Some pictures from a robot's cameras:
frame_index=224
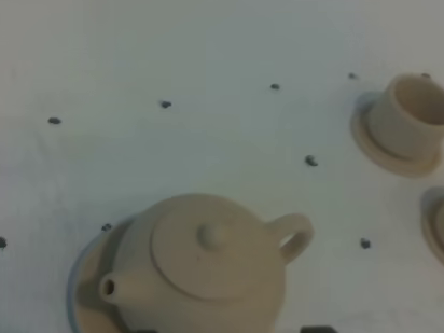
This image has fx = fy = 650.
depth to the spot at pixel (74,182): 367 mm.
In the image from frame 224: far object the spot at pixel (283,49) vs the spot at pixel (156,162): The spot at pixel (283,49).
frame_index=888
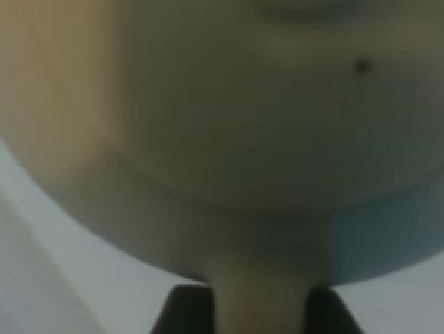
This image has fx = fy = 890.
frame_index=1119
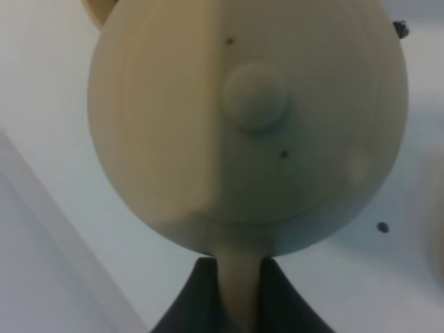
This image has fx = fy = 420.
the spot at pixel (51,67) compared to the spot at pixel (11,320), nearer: The spot at pixel (51,67).
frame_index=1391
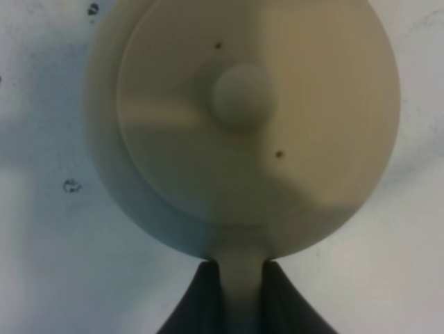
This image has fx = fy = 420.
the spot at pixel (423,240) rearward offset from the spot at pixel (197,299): 108 mm.
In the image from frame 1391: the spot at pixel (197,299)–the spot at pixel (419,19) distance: 170 mm.
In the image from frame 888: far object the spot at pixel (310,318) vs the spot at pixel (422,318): The spot at pixel (422,318).
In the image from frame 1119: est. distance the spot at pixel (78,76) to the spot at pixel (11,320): 276 mm.
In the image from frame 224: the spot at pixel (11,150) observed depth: 365 mm.
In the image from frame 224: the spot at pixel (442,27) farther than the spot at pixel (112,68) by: 150 mm.
